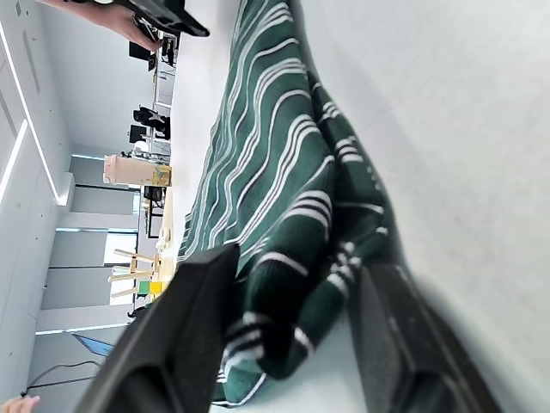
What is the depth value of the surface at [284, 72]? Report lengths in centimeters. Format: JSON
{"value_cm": 13.5}

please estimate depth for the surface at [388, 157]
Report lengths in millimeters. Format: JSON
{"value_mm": 90}

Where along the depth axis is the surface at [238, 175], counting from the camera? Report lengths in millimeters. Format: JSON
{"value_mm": 182}

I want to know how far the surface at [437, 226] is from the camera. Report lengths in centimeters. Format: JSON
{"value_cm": 7.5}

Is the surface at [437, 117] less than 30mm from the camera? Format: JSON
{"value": false}

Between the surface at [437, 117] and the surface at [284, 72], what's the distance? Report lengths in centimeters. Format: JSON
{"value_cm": 8.7}

